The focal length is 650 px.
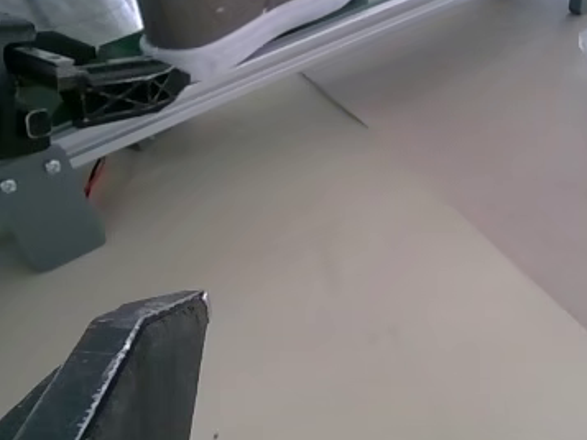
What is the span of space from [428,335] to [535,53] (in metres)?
0.300

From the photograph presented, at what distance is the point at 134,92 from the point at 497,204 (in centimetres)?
20.2

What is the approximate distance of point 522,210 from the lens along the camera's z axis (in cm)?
35.7

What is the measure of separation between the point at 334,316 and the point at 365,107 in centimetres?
20.1

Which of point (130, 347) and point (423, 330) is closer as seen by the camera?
point (130, 347)

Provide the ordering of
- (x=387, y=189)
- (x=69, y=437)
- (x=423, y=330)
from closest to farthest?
(x=69, y=437) → (x=423, y=330) → (x=387, y=189)

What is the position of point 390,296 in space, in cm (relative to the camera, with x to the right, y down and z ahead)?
(4.9, 3.8, 32.5)

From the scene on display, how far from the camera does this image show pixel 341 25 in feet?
1.268

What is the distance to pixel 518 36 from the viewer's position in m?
0.526

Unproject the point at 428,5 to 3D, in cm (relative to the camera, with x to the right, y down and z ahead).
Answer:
(8.6, -13.5, 41.9)

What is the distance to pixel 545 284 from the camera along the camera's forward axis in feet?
1.023

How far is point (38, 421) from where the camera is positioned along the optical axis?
6.3 centimetres

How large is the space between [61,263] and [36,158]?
0.065 m

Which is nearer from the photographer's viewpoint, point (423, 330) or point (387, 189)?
point (423, 330)

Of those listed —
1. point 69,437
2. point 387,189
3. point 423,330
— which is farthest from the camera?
point 387,189

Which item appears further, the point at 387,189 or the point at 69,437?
the point at 387,189

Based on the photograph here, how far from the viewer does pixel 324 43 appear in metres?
0.387

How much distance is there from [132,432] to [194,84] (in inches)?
11.95

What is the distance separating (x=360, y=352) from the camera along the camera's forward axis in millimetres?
300

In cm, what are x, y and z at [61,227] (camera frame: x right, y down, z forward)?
(-12.2, 0.5, 36.2)

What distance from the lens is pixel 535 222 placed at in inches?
13.70

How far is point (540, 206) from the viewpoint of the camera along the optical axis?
35.9 cm

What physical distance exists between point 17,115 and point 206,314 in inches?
8.43
